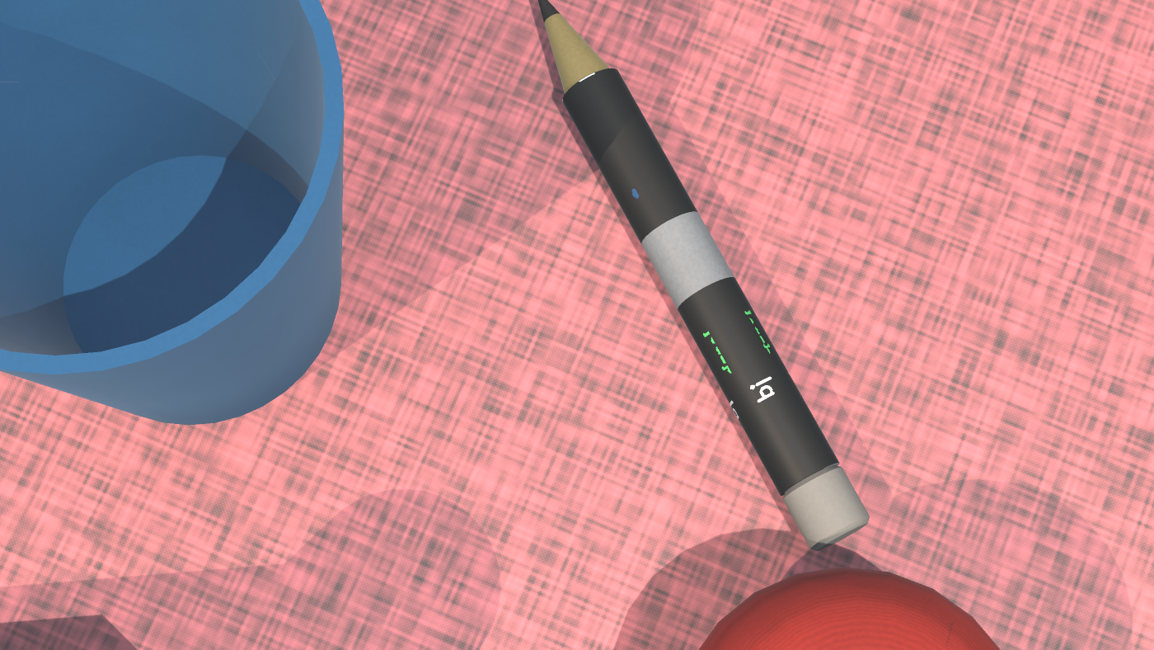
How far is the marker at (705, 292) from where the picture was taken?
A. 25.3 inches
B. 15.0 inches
B

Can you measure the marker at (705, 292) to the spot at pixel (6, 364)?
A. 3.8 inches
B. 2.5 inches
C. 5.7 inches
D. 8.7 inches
C

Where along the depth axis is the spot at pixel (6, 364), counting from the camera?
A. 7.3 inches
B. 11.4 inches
B

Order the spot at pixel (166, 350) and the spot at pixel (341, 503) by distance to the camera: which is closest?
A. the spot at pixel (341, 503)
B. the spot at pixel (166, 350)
B

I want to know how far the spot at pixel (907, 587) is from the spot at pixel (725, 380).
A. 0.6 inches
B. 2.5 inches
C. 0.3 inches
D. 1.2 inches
B

